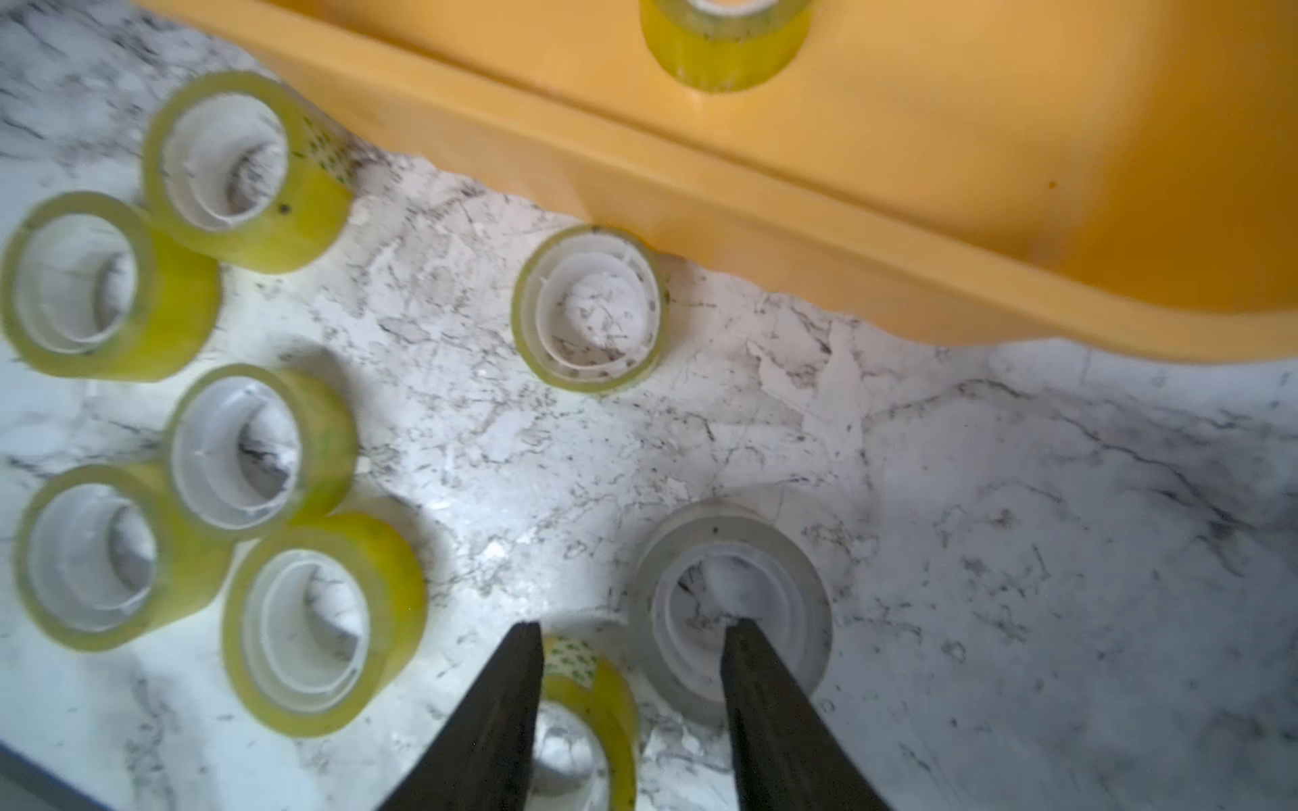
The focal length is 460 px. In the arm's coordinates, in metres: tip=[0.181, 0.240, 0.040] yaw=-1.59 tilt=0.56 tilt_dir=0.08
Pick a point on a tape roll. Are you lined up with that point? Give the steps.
Tape roll: pixel (245, 156)
Going straight down, the gripper lands at: (645, 610)
Offset right in the picture ≈ -0.125 m
Offset up in the picture ≈ 0.124 m
Picture right, in the arm's axes = (cos(yaw), sin(yaw)) = (cos(-1.59), sin(-1.59)) = (-0.019, -1.000)
Picture up, in the arm's axes = (-sin(yaw), cos(yaw)) = (1.000, -0.019)
Move = offset right * picture right + offset up * picture up = -0.125 * (-0.019, -1.000) + 0.124 * (1.000, -0.019) = (0.126, 0.123) m
New position = tip + move = (0.181, 0.240) + (0.126, 0.123) = (0.307, 0.363) m
Distance to move = sqrt(0.126^2 + 0.123^2) = 0.176 m
Lined up (within 0.02 m)? 0.176 >= 0.02, so no
